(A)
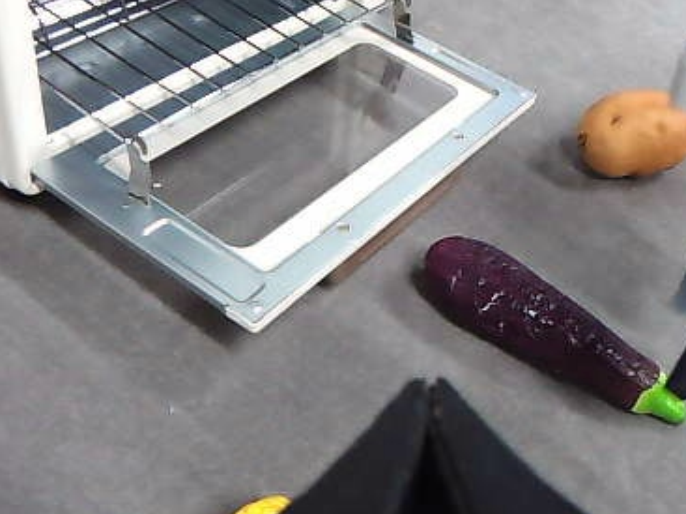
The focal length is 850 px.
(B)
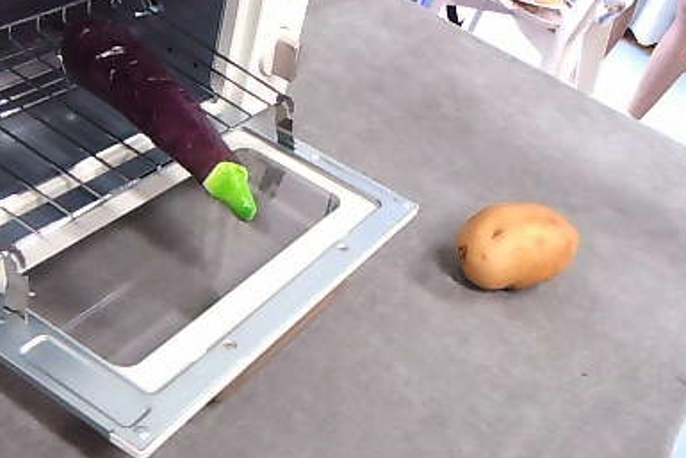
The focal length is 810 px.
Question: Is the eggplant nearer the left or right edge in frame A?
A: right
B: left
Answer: A: right

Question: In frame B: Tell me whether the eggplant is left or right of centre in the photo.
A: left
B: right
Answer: A: left

